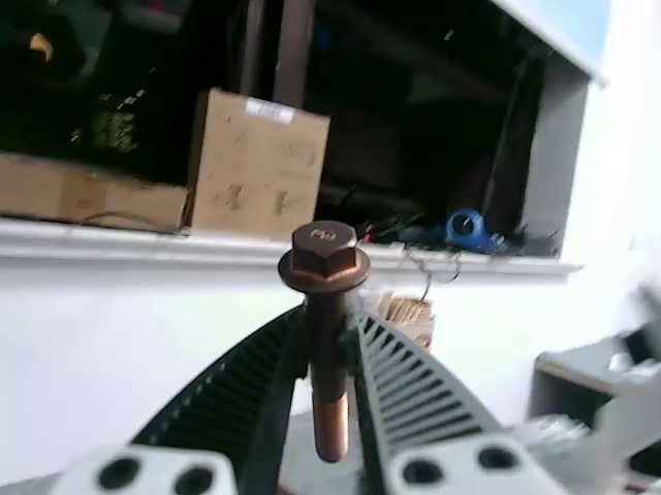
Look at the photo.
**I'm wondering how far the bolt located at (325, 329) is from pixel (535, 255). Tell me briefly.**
roughly 1227 mm

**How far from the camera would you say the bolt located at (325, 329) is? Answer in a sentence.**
Its depth is about 122 mm.

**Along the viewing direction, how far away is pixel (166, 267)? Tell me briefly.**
Somewhere near 574 mm.

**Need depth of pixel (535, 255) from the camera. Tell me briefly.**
Roughly 1225 mm from the viewpoint.

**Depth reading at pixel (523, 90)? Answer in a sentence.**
I'd say 1198 mm.

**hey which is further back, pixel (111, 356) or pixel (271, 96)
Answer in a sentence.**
The more distant is pixel (271, 96).

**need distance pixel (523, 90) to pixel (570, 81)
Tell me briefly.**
About 133 mm.

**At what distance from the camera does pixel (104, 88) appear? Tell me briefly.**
About 592 mm from the camera.

